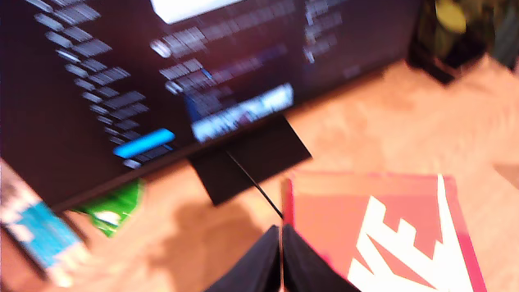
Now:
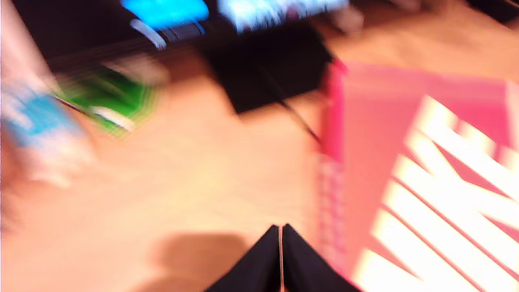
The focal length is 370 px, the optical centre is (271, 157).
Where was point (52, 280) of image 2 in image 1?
out of view
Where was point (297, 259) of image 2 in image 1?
on the gripper
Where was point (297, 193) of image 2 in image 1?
hidden
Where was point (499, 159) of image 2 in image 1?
[427, 251]
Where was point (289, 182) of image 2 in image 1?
hidden
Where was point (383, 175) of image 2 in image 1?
hidden
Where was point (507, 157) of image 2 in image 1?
[433, 249]
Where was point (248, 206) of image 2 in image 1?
hidden
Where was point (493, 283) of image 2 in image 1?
out of view
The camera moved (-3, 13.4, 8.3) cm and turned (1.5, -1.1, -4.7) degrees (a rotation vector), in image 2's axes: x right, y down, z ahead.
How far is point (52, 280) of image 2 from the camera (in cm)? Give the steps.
Same point in image 1: out of view, so can't triangulate
Depth ≈ 36.7 cm
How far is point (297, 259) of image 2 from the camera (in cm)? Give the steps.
Same point in image 1: it moves with the camera, so can't triangulate
Depth ≈ 10.2 cm
